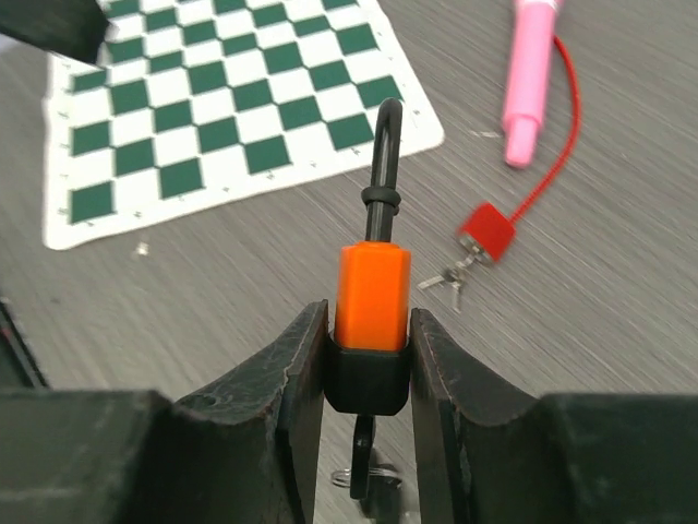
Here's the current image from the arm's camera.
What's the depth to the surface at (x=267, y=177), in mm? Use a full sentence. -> Relative to the camera, the surface at (x=267, y=177) sits at a depth of 394 millimetres.
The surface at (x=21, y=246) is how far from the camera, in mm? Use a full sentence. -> The surface at (x=21, y=246) has a depth from the camera of 388 millimetres.
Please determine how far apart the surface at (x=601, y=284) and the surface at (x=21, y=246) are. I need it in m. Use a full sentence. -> The estimated distance from the surface at (x=21, y=246) to the surface at (x=601, y=284) is 0.443 metres.
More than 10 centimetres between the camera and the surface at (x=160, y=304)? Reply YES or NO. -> YES.
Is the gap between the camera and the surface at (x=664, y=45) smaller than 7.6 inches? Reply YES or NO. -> NO.
